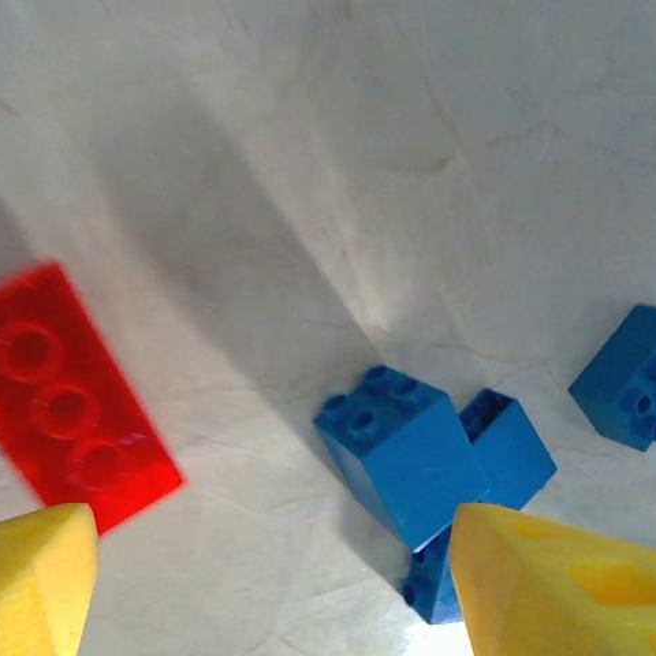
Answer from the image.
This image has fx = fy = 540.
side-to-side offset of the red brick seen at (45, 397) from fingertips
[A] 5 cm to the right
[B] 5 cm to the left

B

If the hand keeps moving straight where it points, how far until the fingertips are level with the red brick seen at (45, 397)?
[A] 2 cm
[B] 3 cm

B

